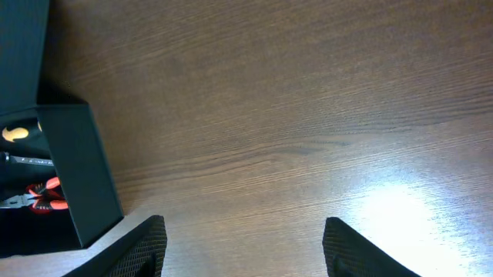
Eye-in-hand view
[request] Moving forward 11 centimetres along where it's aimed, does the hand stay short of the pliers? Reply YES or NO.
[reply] YES.
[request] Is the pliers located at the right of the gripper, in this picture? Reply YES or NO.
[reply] NO.
